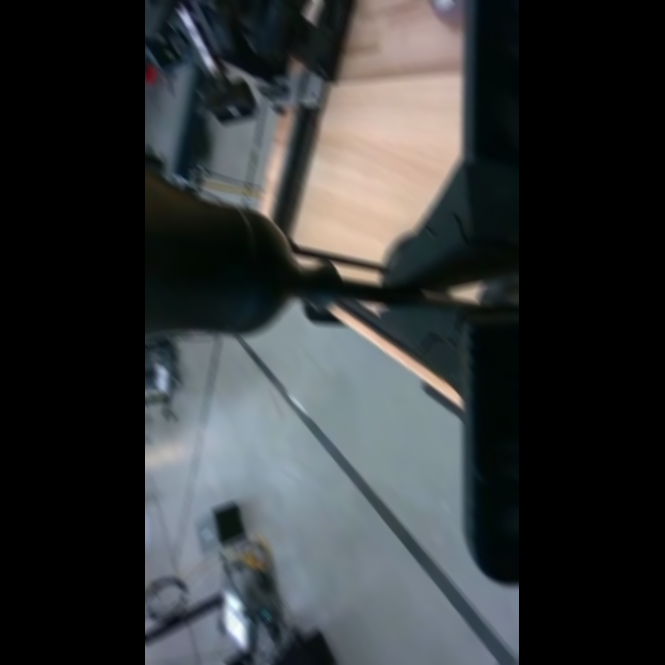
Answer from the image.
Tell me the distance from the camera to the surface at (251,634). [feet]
7.7

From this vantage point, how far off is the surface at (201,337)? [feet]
11.2

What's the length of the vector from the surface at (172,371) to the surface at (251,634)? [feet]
9.0

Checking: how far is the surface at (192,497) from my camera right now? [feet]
12.0

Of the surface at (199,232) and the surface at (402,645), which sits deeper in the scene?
surface at (402,645)

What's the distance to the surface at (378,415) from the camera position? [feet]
5.4

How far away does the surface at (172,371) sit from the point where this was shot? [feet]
13.3

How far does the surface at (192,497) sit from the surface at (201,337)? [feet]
5.9

